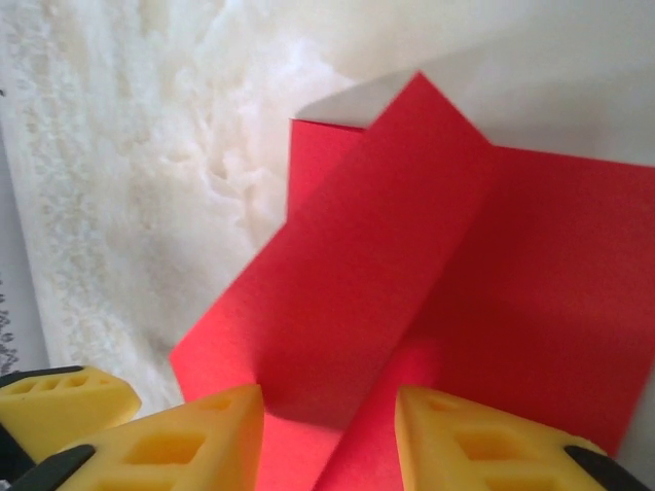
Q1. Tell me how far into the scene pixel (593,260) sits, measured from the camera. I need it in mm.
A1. ~67 millimeters.

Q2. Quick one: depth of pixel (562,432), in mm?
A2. ~66 millimeters.

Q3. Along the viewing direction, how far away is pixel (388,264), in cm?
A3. ~7.8 centimeters.

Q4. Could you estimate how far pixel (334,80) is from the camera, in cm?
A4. ~10.5 centimeters.

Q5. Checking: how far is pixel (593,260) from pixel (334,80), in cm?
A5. ~7.3 centimeters.

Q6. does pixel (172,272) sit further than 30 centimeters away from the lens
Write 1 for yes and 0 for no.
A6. 0

